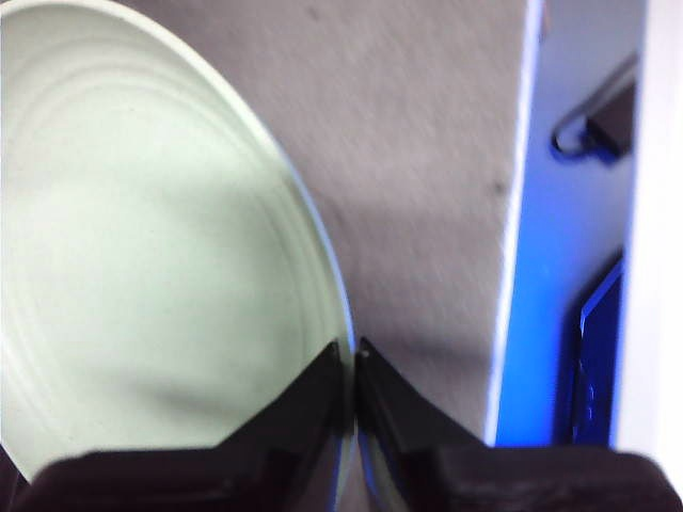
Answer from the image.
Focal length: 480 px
1. How far does pixel (x=129, y=332) lie from the point of view of this shot? Use cm.
Its depth is about 18 cm.
2. How far does pixel (x=17, y=51) lie from the point of view of this shot? Use cm.
Its depth is about 14 cm.
3. How far does pixel (x=384, y=381) lie from the point of view of this shot? Use cm.
Its depth is about 10 cm.
4. How far does pixel (x=414, y=395) lie from the point of view of this shot? Use cm.
Its depth is about 10 cm.
5. How far does pixel (x=408, y=304) lie from the point of view of this shot? Use cm.
Its depth is about 25 cm.
6. How far does pixel (x=282, y=200) lie from the point of view of this shot? Use cm.
Its depth is about 13 cm.
7. What's the length of the vector from pixel (x=173, y=105) to pixel (x=414, y=395)? Use cm.
I get 10 cm.
